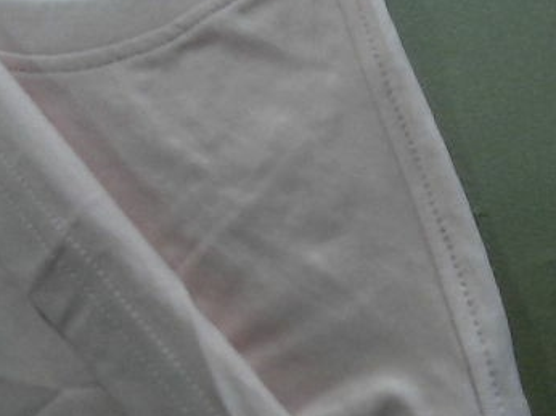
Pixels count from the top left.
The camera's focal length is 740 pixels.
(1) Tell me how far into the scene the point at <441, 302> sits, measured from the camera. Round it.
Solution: 6 inches
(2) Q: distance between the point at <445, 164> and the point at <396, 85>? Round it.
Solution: 1 inch
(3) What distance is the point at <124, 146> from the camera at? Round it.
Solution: 8 inches
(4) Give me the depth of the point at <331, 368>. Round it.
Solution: 7 inches
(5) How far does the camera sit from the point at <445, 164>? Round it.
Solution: 7 inches
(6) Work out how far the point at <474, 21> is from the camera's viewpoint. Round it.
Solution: 7 inches
